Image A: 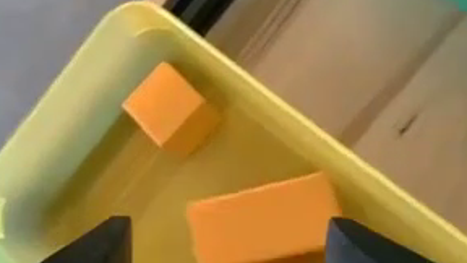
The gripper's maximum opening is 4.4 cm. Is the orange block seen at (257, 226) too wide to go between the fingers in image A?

no

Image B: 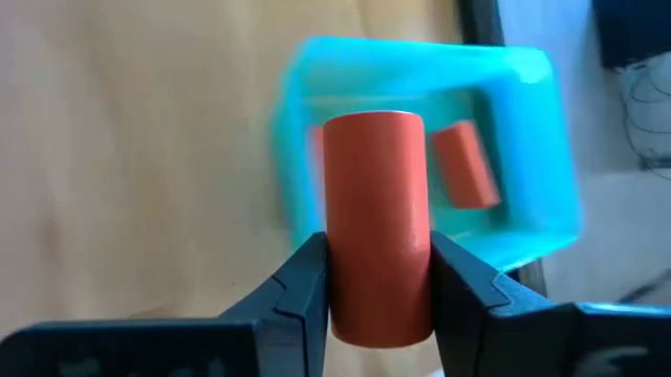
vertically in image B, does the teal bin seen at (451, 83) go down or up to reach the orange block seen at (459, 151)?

down

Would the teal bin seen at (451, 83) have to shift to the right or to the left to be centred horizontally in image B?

left

